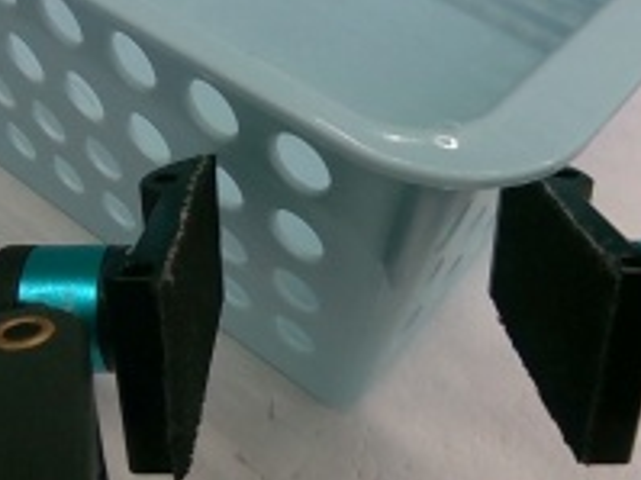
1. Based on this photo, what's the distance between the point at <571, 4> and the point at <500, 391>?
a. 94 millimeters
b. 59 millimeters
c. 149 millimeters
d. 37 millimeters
c
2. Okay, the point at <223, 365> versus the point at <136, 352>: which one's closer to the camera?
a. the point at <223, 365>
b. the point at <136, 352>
b
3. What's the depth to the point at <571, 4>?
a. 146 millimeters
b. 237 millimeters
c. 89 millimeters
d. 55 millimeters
b
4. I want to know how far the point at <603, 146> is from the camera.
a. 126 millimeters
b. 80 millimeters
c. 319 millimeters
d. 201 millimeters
d
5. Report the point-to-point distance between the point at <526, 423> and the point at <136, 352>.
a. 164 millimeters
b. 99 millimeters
b
